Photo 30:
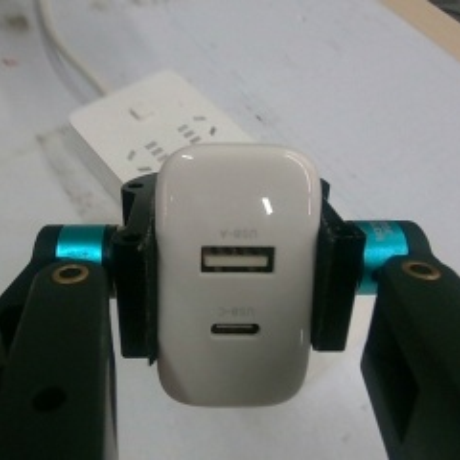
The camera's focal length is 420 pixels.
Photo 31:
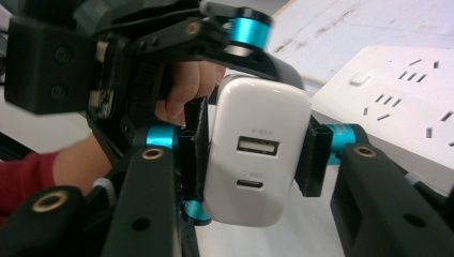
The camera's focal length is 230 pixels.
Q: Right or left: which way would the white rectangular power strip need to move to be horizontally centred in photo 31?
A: Left
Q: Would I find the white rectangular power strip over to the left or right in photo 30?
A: Left
